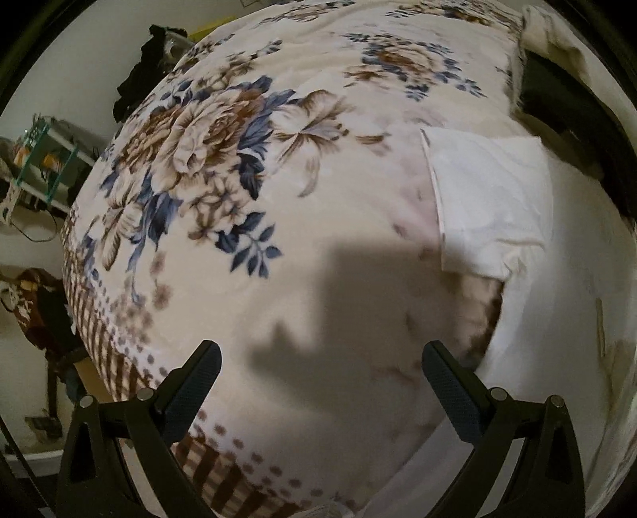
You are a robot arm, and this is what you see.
Depth estimate for pixel (426, 248), please. [cm] No need to be exact.
about 17 cm

depth from camera for pixel (210, 335)
[cm] No need to be exact.
about 18 cm

What depth would a depth sensor at the camera report for pixel (442, 225) (cm)? No need to be exact.
about 18 cm

Give me the depth of pixel (254, 170). [cm] No need to be exact.
about 21 cm

Please verify whether the lens is less than 38 cm from pixel (520, 294). Yes or no?
yes

Could you estimate how far pixel (325, 475) is from the camera (cm)? No need to be exact.
about 14 cm

Pixel (388, 223) — depth (cm)? No need to be exact.
about 18 cm

